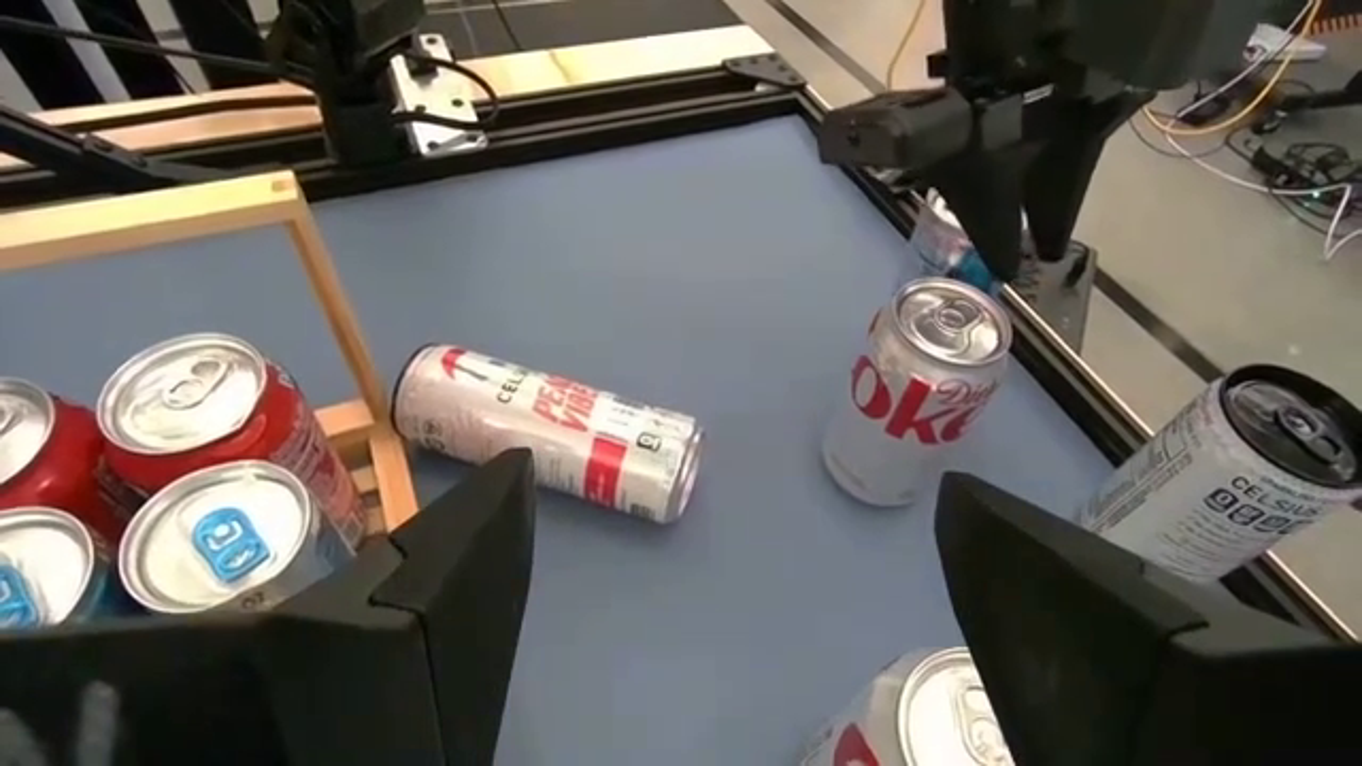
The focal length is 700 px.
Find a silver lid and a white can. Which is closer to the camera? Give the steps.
Silver lid: at (181, 392), depth ≈ 25.0 cm
White can: at (928, 369), depth ≈ 30.4 cm
Compare the depths: 25.0 < 30.4
Closer to the camera: silver lid
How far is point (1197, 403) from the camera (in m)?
0.269
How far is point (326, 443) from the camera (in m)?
0.300
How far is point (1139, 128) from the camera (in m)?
2.445
